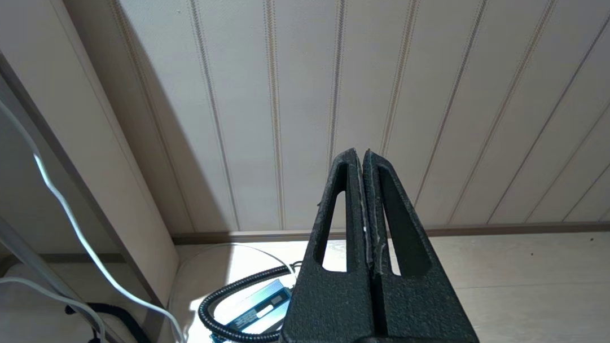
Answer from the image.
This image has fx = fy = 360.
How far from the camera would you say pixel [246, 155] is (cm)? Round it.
84 cm

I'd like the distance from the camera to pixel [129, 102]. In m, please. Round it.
0.75 m

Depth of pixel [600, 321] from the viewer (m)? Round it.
0.73 m

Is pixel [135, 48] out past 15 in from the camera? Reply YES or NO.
YES

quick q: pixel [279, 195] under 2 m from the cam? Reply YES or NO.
YES

